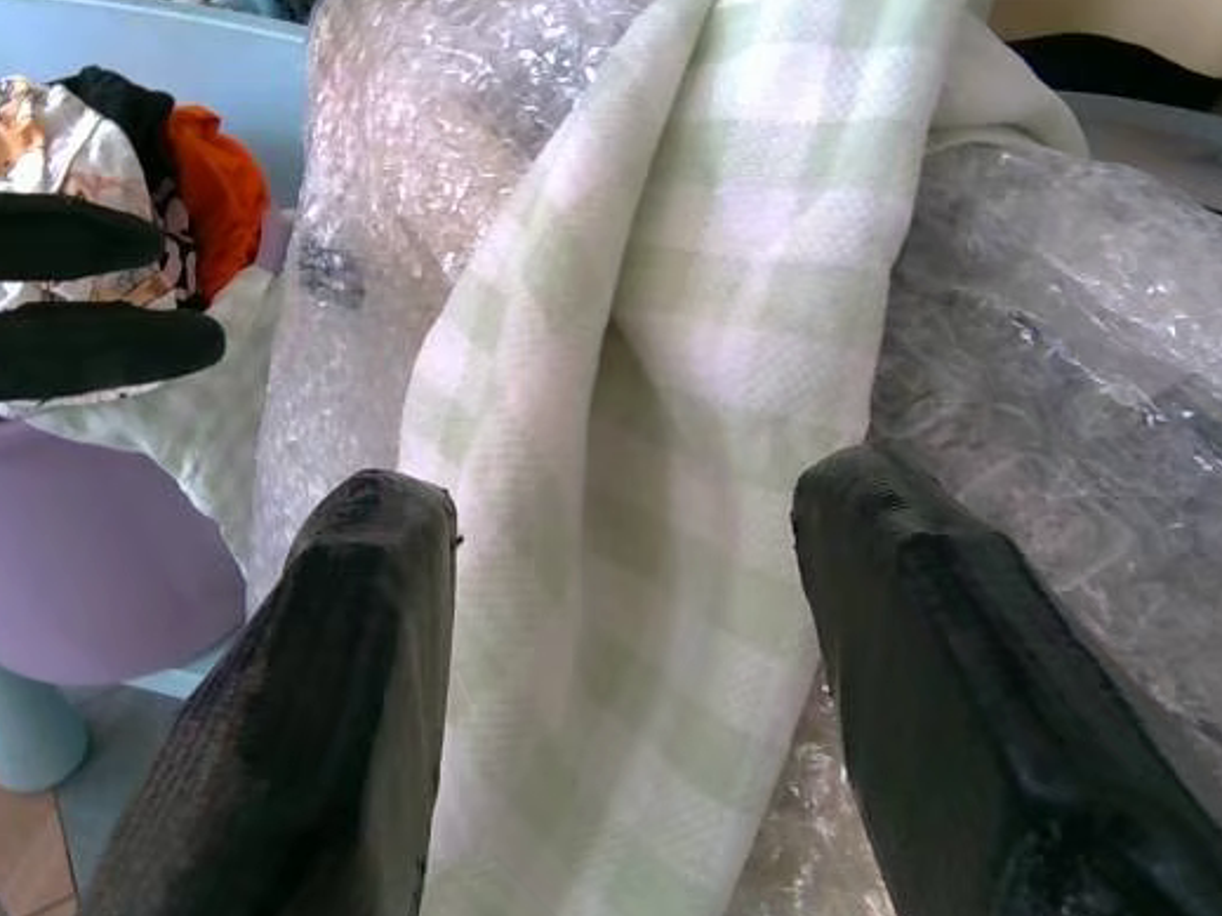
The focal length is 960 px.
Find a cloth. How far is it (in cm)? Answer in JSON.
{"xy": [224, 191], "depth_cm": 55.6}
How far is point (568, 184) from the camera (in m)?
0.157
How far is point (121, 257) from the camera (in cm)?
30.8
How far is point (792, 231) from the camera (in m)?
0.149
